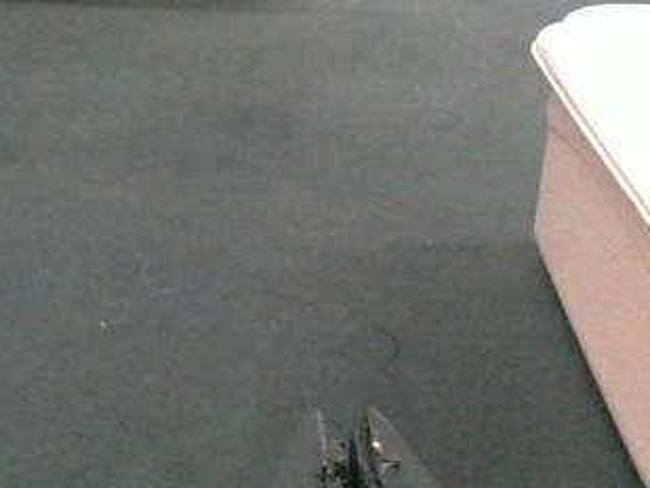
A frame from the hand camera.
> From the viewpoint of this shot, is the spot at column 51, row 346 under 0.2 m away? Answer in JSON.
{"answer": false}
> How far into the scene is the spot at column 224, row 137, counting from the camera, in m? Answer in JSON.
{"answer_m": 0.734}
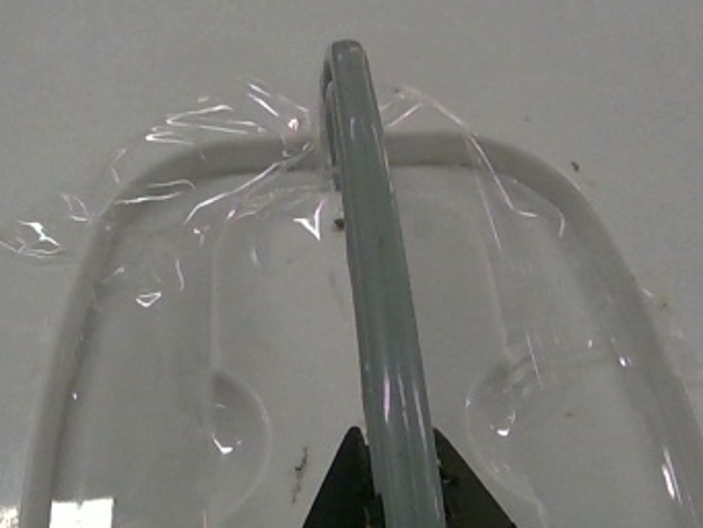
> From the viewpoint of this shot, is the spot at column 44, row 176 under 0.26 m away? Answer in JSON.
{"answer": true}
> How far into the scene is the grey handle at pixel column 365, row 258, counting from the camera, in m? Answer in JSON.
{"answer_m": 0.091}
